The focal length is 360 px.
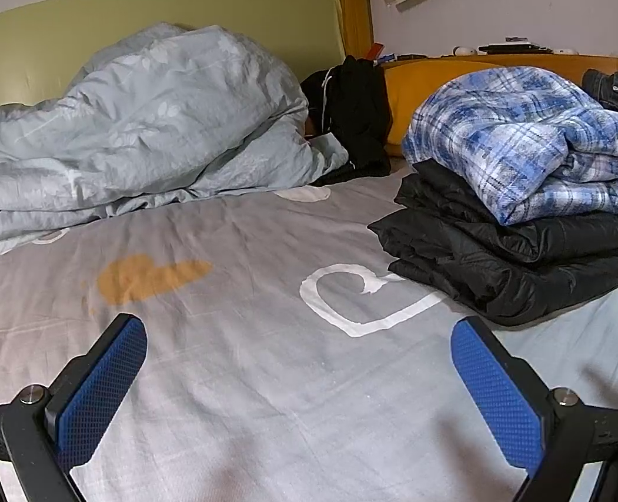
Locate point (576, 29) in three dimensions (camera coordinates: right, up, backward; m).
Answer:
(0.606, 0.465, -0.520)

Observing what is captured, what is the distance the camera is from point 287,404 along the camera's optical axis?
19.9cm

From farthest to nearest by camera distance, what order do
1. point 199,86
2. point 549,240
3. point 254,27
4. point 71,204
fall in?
point 254,27 > point 199,86 > point 71,204 > point 549,240

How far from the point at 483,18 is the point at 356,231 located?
0.76 m

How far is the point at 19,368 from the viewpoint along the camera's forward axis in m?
0.21

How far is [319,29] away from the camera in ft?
3.40

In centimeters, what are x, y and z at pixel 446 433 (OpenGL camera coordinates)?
(7.2, -9.7, -16.3)

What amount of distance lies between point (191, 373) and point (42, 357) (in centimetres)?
14.1

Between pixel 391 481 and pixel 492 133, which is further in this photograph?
pixel 492 133

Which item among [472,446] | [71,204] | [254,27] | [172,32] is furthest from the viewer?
[254,27]

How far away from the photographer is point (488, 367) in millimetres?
86

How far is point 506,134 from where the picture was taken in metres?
0.22

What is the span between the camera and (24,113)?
1.747ft

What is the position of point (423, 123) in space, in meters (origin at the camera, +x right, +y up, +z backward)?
(0.110, 0.119, -0.317)

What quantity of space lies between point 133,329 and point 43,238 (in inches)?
21.15

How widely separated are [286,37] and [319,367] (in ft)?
3.48

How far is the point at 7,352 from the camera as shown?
0.23m

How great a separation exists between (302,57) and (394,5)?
0.37 metres

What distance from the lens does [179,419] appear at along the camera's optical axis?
0.604 feet

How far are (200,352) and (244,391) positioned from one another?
5.5 centimetres

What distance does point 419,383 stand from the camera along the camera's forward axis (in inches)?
7.94

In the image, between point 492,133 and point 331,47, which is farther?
point 331,47

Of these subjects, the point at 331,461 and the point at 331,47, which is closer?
the point at 331,461
